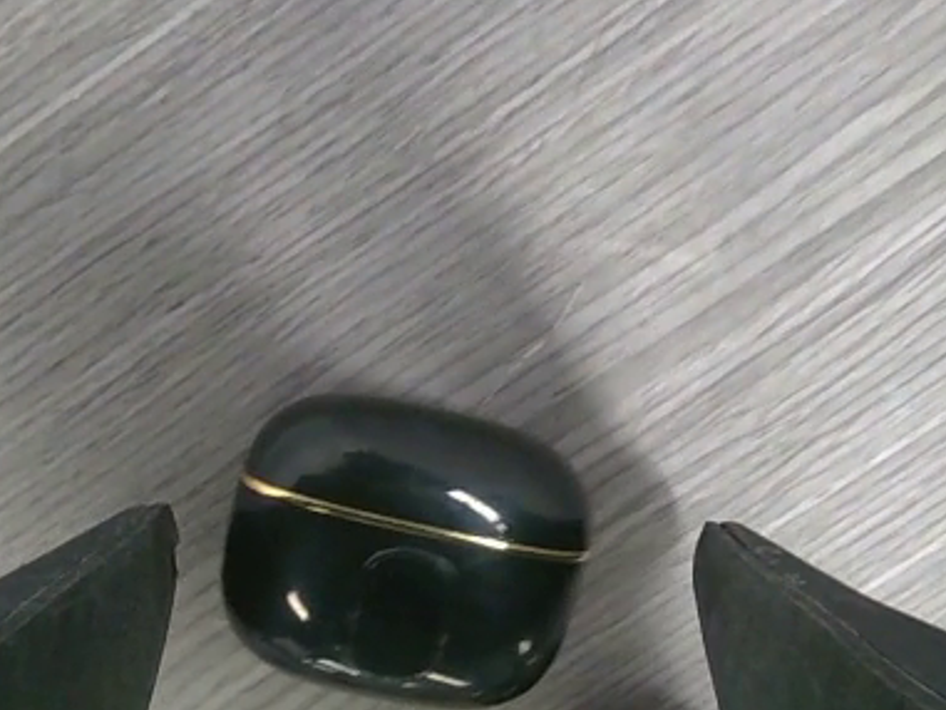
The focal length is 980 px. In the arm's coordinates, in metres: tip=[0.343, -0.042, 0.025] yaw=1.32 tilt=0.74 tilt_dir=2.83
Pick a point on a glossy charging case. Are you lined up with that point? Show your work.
Glossy charging case: at (408, 542)
Where the gripper would land if it went straight down: (429, 547)
Gap right in the image ≈ -0.004 m
Gap up in the image ≈ 0.003 m
Image right, in the arm's axes = (cos(yaw), sin(yaw)) = (cos(1.32), sin(1.32)) = (0.248, 0.969)
Image up, in the arm's axes = (-sin(yaw), cos(yaw)) = (-0.969, 0.248)
Move = gap right · image right + gap up · image up = -0.004 · (0.248, 0.969) + 0.003 · (-0.969, 0.248) = (-0.004, -0.003) m
Target = tip + move = (0.343, -0.042) + (-0.004, -0.003) = (0.339, -0.045) m
Length of the move = √((-0.004)² + (-0.003)²) = 0.005 m
Lined up (within 0.02 m)? 0.005 < 0.02, so yes
